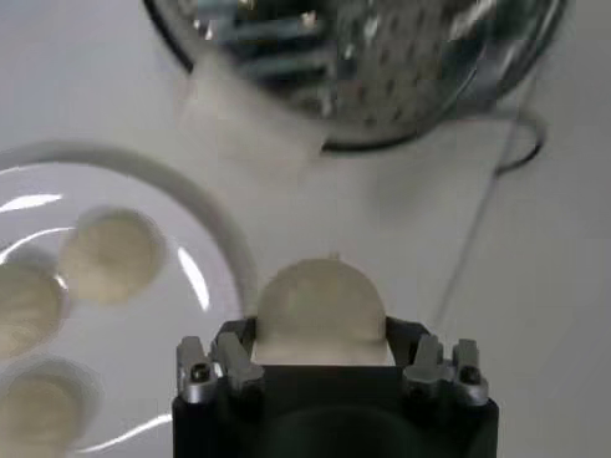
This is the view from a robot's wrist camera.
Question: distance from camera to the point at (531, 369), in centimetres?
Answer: 53.6 cm.

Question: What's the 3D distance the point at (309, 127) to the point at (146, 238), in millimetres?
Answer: 221 mm.

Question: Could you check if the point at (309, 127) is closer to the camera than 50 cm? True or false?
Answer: True.

